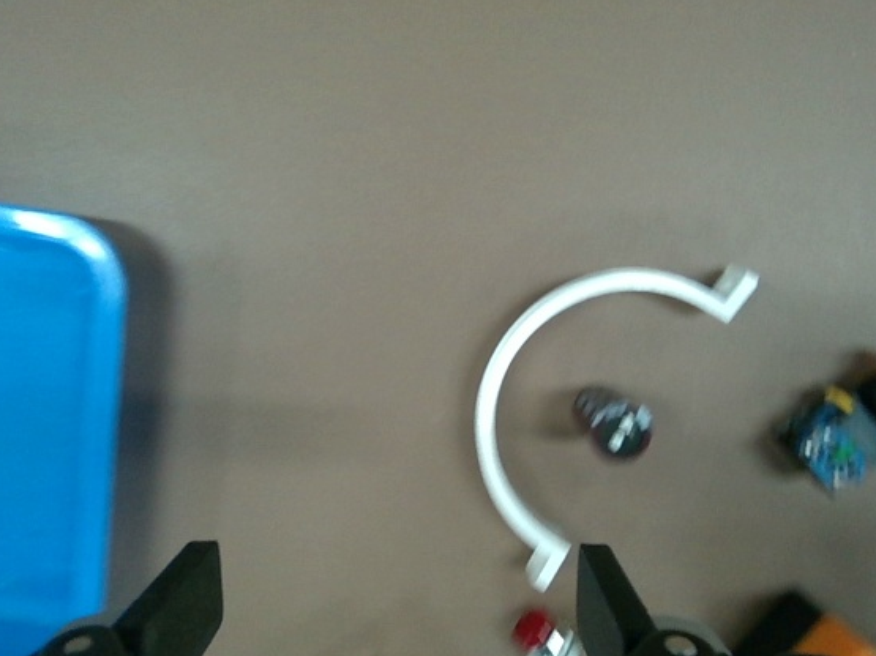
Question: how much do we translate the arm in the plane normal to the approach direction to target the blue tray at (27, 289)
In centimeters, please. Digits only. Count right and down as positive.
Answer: [-21.4, -7.9]

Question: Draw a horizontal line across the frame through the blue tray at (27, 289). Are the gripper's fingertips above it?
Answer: no

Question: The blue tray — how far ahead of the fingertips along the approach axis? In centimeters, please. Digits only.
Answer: 17.4

